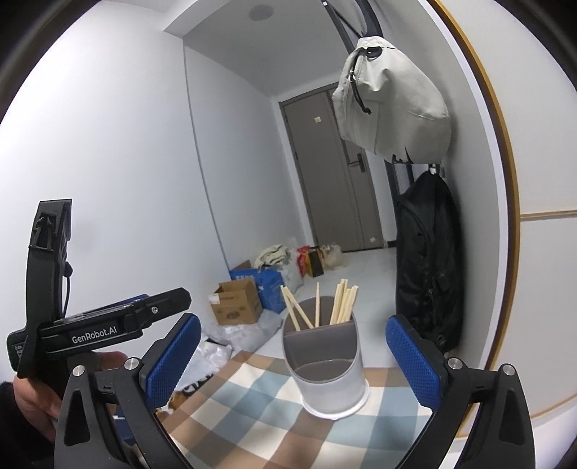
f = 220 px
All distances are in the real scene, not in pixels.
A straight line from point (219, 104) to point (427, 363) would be 82.4 in long.
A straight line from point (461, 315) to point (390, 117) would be 16.9 in long.
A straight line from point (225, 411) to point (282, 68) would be 127.2 in long.
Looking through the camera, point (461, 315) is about 14.7 in away.
